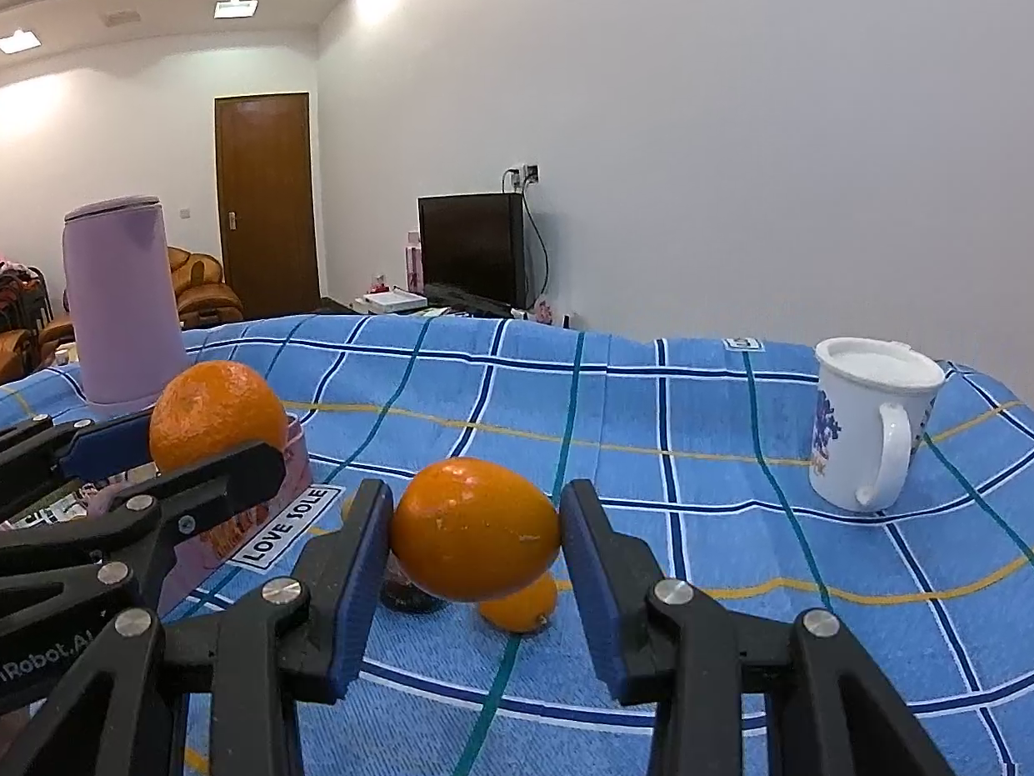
### The small orange fruit at [473, 533] — how wide is it in reality? I need it in cm. Tell me briefly.
The small orange fruit at [473, 533] has a width of 3.7cm.

### For my depth test, please say which of the lilac kettle and the white mug is the farther object. Answer in a sentence.
Of the lilac kettle and the white mug, the more distant from the viewpoint is the lilac kettle.

### Which sits further from the lens, the small orange fruit at [473, 533] or the smaller orange at [524, 612]? Answer in a sentence.
Ranking the smaller orange at [524, 612] and the small orange fruit at [473, 533] by depth, the farther comes out as the smaller orange.

### Determine the distance from the small orange fruit at [473, 533] to the white mug at [876, 386]. I need it in cm. Answer in a sentence.
The distance from the small orange fruit at [473, 533] to the white mug at [876, 386] is 26.9cm.

